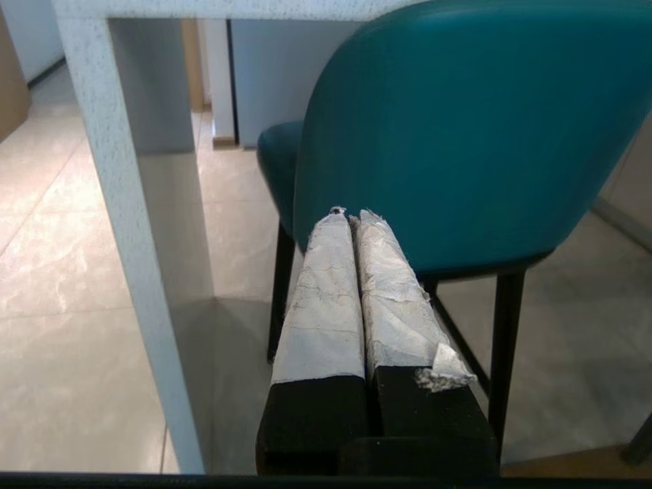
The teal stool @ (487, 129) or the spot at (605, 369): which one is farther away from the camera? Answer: spot at (605, 369)
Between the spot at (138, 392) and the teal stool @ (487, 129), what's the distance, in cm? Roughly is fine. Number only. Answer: 98
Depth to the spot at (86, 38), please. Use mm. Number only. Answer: 366
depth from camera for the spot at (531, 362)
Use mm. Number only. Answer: 1170
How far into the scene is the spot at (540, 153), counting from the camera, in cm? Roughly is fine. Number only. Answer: 44
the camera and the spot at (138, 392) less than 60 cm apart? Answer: No.
